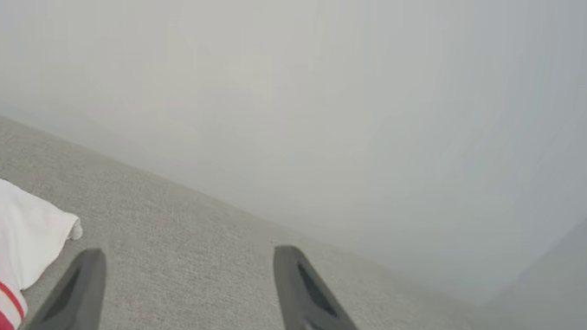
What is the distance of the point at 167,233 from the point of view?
0.328 meters

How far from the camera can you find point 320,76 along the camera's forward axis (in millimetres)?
550

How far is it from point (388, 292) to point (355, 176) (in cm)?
22.1

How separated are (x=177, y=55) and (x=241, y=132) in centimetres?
13.1

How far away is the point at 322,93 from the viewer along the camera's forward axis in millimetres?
564

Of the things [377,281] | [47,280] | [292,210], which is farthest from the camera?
[292,210]

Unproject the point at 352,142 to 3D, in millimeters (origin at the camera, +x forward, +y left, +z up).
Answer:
(610, -76, 30)

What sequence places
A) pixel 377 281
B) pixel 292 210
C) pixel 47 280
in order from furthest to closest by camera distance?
pixel 292 210, pixel 377 281, pixel 47 280

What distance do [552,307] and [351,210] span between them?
0.473 meters

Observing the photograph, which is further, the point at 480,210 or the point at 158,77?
the point at 480,210

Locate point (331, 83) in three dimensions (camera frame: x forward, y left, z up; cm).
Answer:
(55.8, -4.3, 10.0)

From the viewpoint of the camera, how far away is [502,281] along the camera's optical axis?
31.97 inches

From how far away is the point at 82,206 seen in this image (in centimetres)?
30.3

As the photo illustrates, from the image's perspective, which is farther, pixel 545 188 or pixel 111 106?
pixel 545 188

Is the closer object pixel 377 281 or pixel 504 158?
pixel 377 281

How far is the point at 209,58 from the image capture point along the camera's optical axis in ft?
1.686

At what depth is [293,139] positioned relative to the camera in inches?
23.26

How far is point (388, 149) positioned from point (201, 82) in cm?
27.2

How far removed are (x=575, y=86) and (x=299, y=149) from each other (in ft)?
1.160

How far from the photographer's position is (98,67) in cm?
49.3

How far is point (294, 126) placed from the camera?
0.582 meters

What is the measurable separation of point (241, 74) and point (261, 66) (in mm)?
26

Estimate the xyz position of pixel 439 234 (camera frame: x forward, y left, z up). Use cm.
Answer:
(72.7, -22.2, -11.0)
